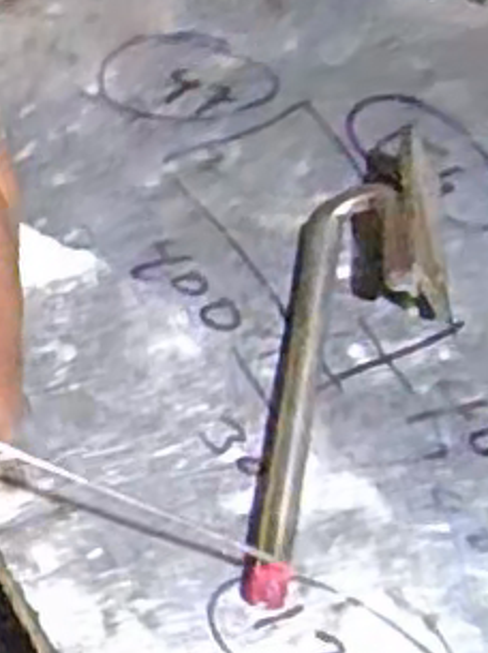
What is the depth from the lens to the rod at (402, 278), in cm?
27.4
